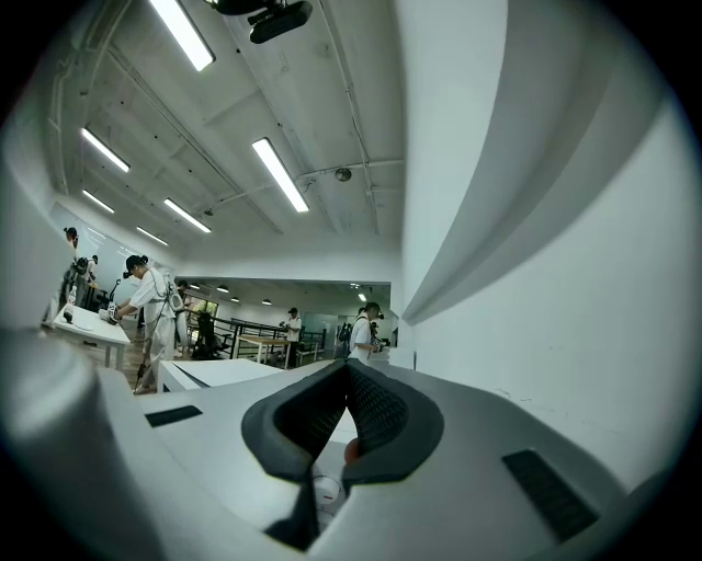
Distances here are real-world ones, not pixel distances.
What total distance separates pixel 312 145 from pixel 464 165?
208.8cm

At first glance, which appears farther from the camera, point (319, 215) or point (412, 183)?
point (319, 215)

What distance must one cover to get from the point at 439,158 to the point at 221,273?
5.12 metres

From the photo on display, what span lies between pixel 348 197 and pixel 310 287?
3.26m

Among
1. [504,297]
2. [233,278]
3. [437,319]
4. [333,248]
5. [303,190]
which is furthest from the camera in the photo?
[233,278]

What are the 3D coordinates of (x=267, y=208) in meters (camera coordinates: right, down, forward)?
(-1.670, -1.403, 3.013)

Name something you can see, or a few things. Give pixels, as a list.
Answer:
- control knobs (326, 490)

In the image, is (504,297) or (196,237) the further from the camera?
(196,237)

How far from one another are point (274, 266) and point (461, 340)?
11.839 feet

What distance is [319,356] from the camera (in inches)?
192.74

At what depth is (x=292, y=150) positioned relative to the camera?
73.68 inches

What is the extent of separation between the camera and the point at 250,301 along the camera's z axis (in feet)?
15.92

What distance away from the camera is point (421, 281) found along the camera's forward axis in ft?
3.11

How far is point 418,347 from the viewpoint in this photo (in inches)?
68.15

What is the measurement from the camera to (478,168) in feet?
0.86

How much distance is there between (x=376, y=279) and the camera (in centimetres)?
288.4

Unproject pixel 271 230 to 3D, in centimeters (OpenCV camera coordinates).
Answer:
(-196.9, -119.3, 387.0)

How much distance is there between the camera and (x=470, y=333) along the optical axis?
595 millimetres
